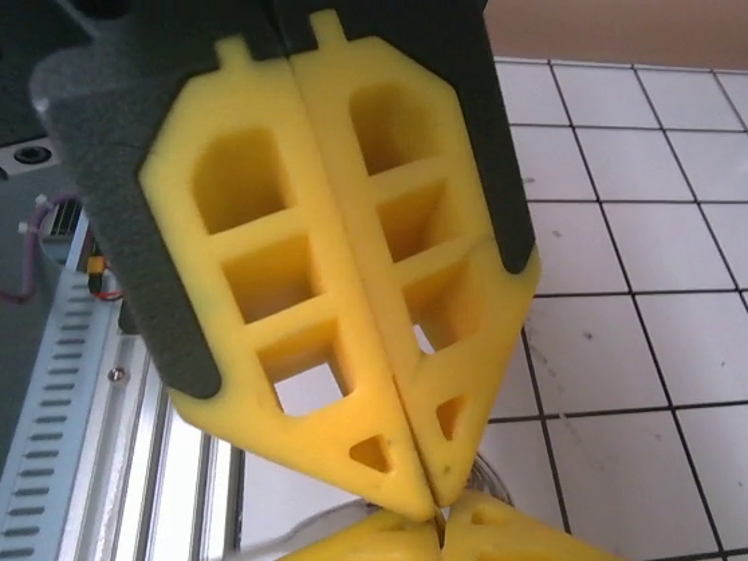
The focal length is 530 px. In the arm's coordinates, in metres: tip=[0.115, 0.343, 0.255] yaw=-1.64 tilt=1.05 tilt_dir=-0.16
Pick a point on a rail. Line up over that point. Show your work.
Rail: at (103, 444)
Spot straight below the gripper: (440, 523)
Gap right in the image ≈ -0.169 m
Gap up in the image ≈ 0.096 m
Image right, in the arm's axes = (cos(yaw), sin(yaw)) = (cos(-1.64), sin(-1.64)) = (-0.069, -0.998)
Image up, in the arm's axes = (-sin(yaw), cos(yaw)) = (0.998, -0.069)
Move = gap right × image right + gap up × image up = -0.169 × (-0.069, -0.998) + 0.096 × (0.998, -0.069) = (0.107, 0.162) m
Goal = tip + move = (0.115, 0.343) + (0.107, 0.162) = (0.222, 0.505) m
Length of the move = √(0.107² + 0.162²) = 0.194 m
Lined up before moving (within 0.02 m)? 0.194 ≥ 0.02, so no
